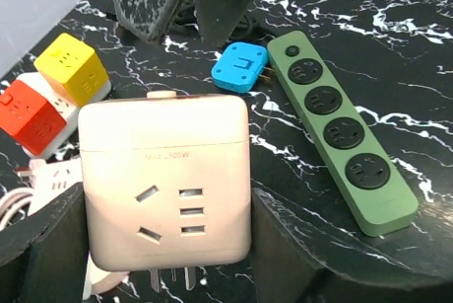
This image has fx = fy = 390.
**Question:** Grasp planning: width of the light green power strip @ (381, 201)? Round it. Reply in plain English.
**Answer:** The width of the light green power strip @ (381, 201) is 0.05 m.

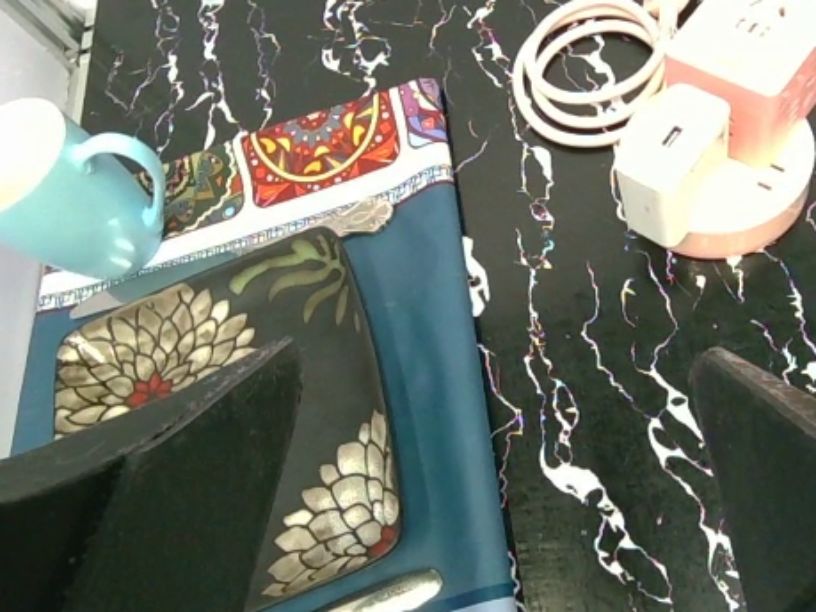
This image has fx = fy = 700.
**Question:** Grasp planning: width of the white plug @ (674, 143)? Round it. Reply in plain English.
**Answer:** The width of the white plug @ (674, 143) is 0.04 m.

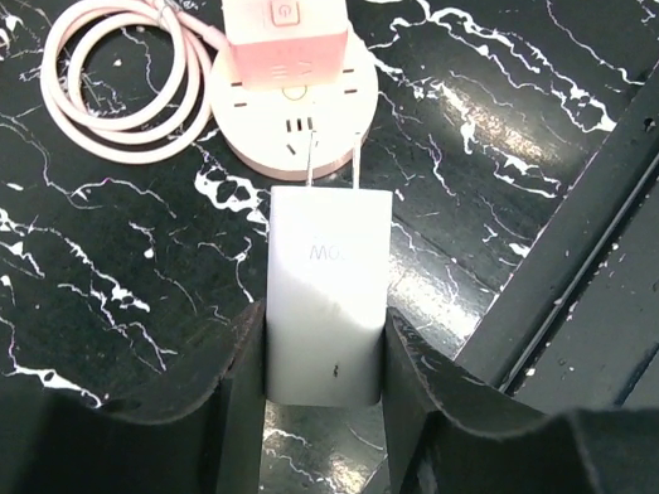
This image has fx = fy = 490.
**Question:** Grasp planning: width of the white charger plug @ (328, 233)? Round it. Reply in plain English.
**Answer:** The width of the white charger plug @ (328, 233) is 0.03 m.

